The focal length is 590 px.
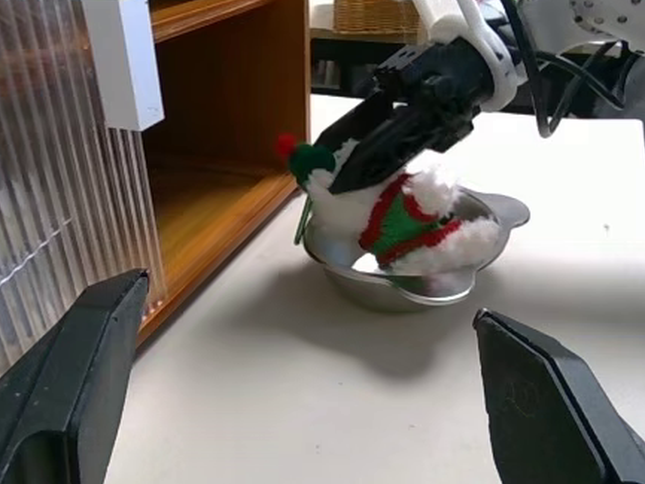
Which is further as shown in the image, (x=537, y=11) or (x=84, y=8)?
(x=537, y=11)

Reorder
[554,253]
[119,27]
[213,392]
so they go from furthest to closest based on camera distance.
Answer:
[554,253] > [213,392] > [119,27]

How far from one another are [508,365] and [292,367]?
0.756 ft

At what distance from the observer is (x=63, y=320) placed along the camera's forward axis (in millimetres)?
81

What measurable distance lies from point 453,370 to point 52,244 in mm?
211

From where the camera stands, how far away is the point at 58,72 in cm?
23.1

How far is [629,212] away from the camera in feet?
1.539

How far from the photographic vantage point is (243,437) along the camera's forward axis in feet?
0.908

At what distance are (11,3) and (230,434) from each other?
0.673 ft

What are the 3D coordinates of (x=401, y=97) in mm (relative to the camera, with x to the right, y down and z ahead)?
(46, -85, 352)

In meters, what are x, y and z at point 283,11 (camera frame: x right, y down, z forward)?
(-0.028, -0.162, 0.415)

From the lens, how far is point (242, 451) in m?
0.269

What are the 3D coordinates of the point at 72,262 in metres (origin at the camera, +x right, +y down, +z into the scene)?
(-0.113, 0.009, 0.257)

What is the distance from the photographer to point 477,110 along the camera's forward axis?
355 mm

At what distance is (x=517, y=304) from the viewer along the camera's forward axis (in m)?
0.363

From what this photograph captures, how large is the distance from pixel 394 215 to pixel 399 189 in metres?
0.015

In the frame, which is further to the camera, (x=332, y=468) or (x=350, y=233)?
(x=350, y=233)

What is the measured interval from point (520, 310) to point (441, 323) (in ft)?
0.167

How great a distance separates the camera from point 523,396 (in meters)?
0.092

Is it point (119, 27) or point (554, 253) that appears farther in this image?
point (554, 253)

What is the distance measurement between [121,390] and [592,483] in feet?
0.219

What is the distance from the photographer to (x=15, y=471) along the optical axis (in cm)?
6.1

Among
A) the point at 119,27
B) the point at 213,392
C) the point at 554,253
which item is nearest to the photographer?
the point at 119,27
